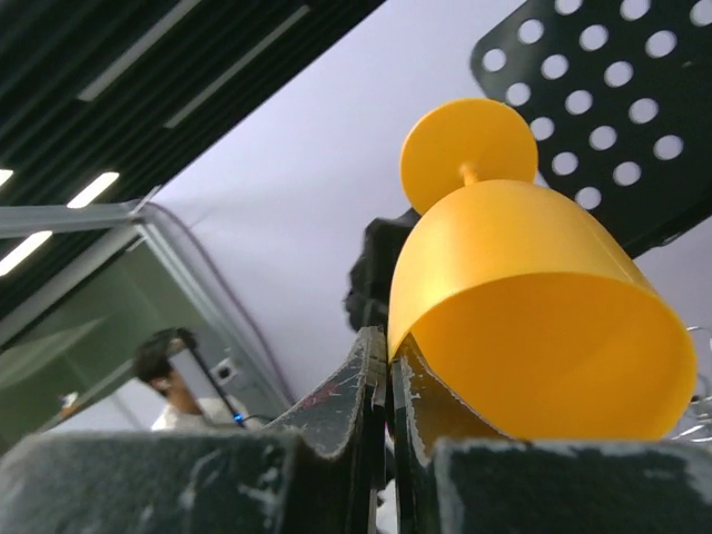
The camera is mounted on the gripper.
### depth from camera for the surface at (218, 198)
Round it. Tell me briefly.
Approximately 36 in.

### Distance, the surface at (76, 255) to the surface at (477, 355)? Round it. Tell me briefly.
About 171 in apart.

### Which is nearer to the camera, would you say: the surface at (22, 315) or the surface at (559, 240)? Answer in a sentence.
It looks like the surface at (559, 240) is nearer.

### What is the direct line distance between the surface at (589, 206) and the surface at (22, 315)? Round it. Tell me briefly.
182 in or so.

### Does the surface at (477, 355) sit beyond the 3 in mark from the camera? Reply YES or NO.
YES

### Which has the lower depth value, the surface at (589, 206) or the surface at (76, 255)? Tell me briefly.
The surface at (589, 206), it seems.

